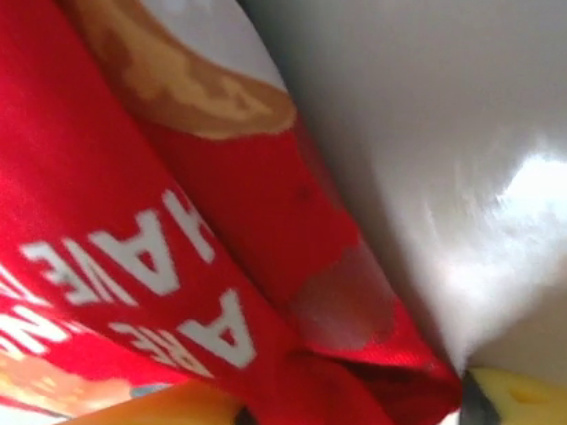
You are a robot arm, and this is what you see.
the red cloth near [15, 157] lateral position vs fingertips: 4 centimetres left
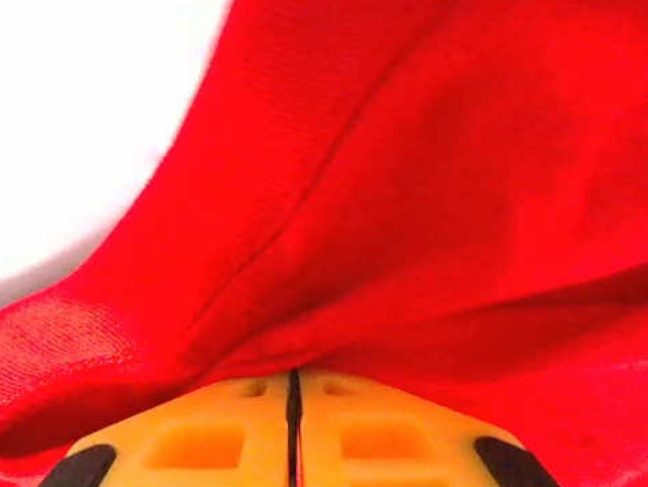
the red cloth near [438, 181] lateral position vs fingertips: 2 centimetres right
